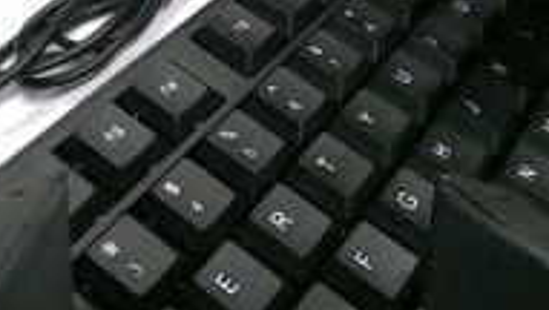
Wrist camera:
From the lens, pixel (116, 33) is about 0.171m away.
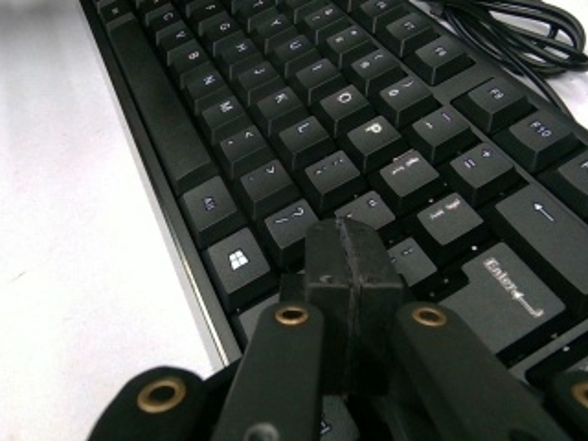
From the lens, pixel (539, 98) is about 0.129m away.
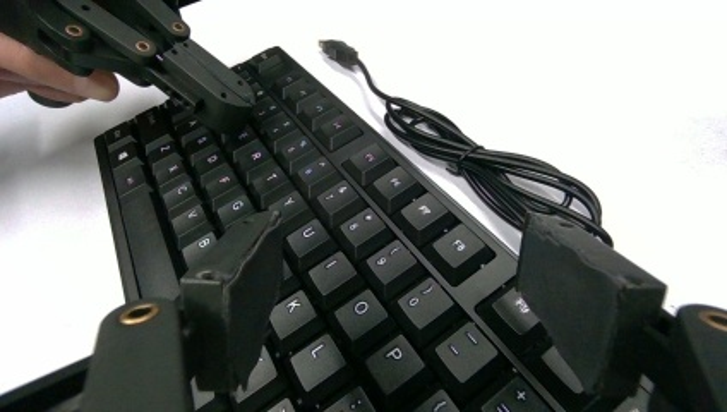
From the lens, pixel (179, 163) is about 0.188m away.
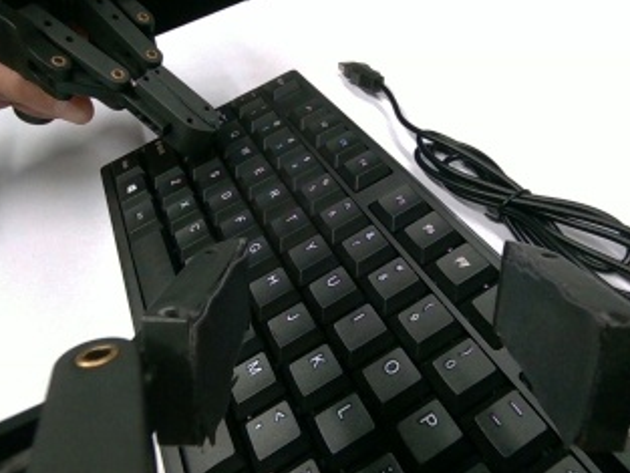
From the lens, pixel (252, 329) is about 0.154m away.
